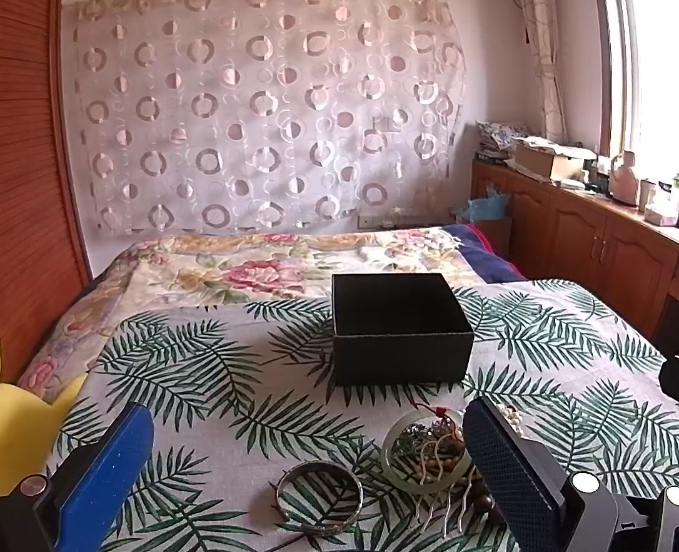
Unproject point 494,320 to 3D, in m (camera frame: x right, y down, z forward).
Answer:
(0.196, 0.054, 0.454)

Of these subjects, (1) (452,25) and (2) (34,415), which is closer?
(2) (34,415)

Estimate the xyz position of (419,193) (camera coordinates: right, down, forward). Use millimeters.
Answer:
(496, -509, 2314)

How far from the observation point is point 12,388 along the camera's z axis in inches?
17.43

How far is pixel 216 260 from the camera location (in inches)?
53.91

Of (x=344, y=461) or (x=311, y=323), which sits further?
(x=311, y=323)

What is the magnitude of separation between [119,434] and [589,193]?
1951 millimetres

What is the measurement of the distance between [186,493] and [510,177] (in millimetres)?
2152

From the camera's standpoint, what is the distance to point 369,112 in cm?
208.6

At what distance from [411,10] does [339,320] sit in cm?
219.9

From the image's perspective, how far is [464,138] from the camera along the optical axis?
2.24 m

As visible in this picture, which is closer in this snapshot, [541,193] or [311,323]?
[311,323]

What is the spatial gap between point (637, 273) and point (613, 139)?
899 millimetres

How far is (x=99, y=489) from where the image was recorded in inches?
2.62

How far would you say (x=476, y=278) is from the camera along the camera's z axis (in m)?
1.26

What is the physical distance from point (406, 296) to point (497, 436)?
0.36 m

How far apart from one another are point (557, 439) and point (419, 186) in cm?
215.3

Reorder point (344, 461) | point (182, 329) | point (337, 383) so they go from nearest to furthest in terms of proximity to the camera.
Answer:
point (344, 461) → point (337, 383) → point (182, 329)

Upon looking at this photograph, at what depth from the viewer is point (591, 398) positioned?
0.32 meters

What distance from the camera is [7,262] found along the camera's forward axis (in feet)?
2.39

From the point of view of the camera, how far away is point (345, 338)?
1.072ft

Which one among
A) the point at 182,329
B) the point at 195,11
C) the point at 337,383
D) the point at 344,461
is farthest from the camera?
the point at 195,11

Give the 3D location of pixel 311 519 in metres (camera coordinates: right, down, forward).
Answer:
(-0.017, 0.165, 0.224)
